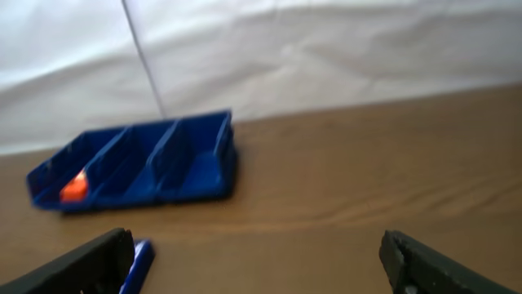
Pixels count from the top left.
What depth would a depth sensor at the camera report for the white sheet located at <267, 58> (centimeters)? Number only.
53.6
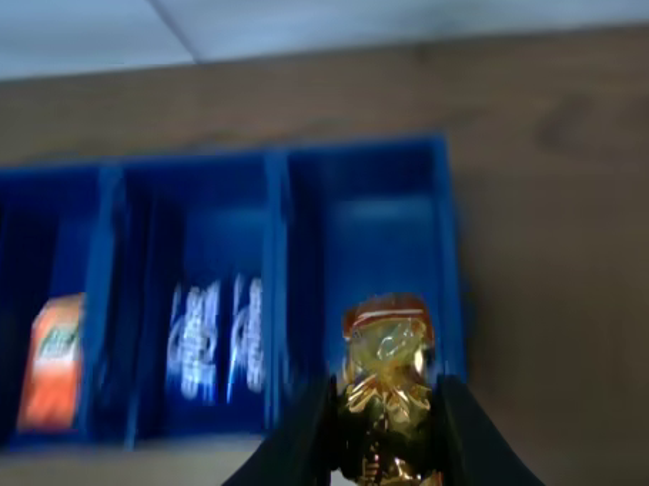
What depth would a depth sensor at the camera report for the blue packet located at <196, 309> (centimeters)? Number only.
30.4
